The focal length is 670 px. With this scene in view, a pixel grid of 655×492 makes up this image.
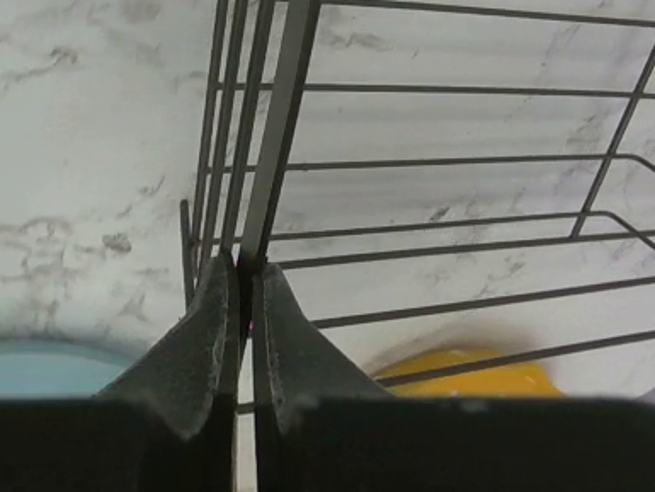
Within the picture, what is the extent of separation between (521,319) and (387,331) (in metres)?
0.093

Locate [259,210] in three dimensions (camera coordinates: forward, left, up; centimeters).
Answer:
(13.2, 1.4, 0.7)

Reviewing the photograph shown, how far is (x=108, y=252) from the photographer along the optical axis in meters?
0.259

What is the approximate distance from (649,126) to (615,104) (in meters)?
0.032

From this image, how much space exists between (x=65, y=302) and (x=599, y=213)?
10.95 inches

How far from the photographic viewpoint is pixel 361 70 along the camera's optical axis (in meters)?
0.259

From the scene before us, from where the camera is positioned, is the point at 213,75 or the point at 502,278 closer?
the point at 213,75

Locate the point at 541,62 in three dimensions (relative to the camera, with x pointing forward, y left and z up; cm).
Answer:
(29.5, -9.3, 8.1)

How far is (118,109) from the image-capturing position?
226 mm

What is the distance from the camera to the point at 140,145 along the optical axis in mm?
237

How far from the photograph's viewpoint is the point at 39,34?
0.199 metres

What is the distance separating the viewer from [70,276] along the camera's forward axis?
0.847 feet

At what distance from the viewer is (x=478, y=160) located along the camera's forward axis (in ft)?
1.032

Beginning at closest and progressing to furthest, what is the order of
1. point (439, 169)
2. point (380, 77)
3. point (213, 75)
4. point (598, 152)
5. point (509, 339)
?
1. point (213, 75)
2. point (380, 77)
3. point (439, 169)
4. point (598, 152)
5. point (509, 339)

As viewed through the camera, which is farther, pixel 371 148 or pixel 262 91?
pixel 371 148

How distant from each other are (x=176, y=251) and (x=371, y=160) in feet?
0.300

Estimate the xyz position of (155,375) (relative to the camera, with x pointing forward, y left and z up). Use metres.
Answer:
(0.086, 0.022, -0.017)

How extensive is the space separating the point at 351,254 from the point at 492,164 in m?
0.079

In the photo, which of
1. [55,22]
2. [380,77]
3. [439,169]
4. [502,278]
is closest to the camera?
[55,22]

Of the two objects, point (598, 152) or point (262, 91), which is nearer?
point (262, 91)

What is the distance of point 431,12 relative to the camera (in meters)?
0.256

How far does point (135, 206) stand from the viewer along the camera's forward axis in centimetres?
25.2

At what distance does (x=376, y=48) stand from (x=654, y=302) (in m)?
0.299
